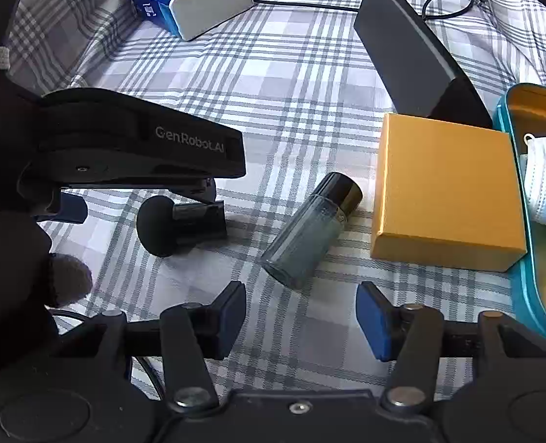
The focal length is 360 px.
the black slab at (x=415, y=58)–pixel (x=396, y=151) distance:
82 mm
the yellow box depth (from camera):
182 mm
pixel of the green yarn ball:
not visible
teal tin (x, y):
(x=521, y=277)
